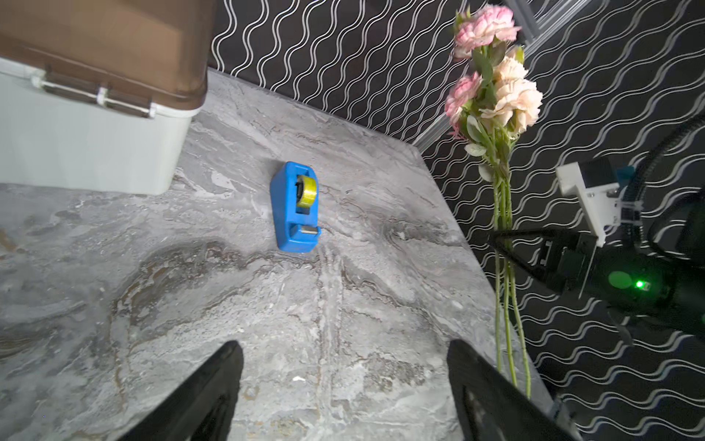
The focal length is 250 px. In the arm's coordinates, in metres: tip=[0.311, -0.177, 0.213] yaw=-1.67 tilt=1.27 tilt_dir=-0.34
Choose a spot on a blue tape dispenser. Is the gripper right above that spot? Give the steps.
Blue tape dispenser: pixel (295, 182)
Going straight down, the gripper lands at: (212, 399)
Error right in the image ~ 0.017 m
Error up in the image ~ 0.222 m
Image right, in the arm's axes = (cos(yaw), sin(yaw)) = (cos(-1.67), sin(-1.67)) = (-0.099, -0.995)
Image up, in the arm's axes = (-sin(yaw), cos(yaw)) = (0.995, -0.099)
Move = error right * image right + error up * image up = 0.017 * (-0.099, -0.995) + 0.222 * (0.995, -0.099) = (0.219, -0.039) m
Goal = tip + move = (0.311, -0.177) + (0.219, -0.039) = (0.530, -0.216) m
Length of the move = sqrt(0.219**2 + (-0.039)**2) = 0.222 m
Lined up (within 0.02 m)? 0.222 >= 0.02, so no
